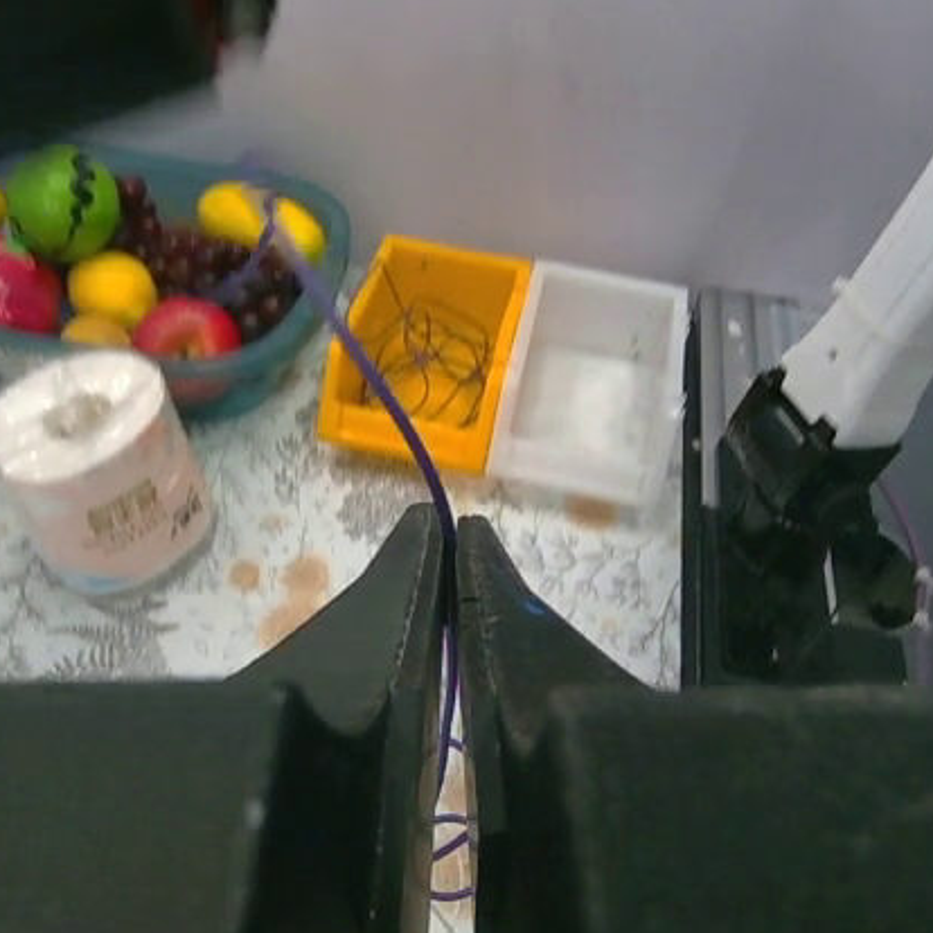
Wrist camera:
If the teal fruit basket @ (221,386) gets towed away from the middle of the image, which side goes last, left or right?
right
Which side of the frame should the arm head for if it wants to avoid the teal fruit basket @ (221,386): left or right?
right
